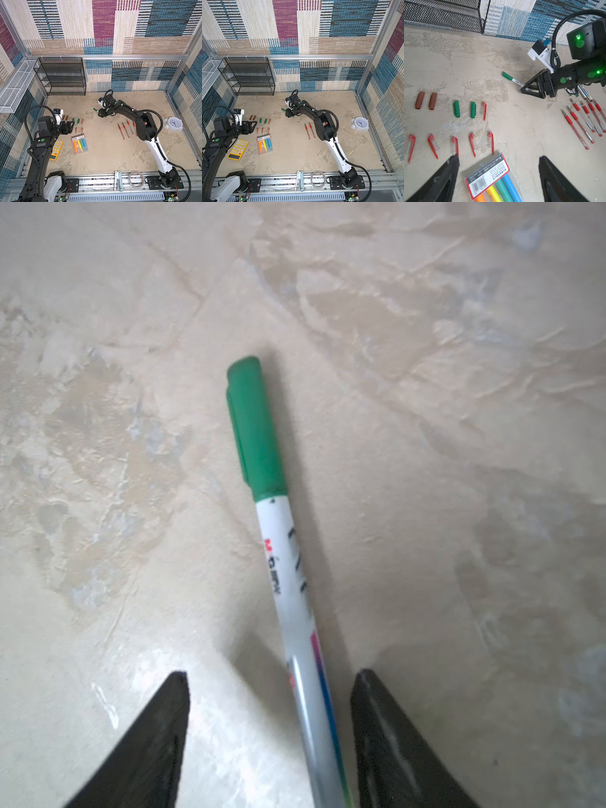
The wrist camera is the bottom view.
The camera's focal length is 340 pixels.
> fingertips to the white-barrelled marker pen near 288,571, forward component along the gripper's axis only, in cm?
2 cm ahead.
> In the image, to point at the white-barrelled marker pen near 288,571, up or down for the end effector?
Go up to aim at the white-barrelled marker pen near 288,571.
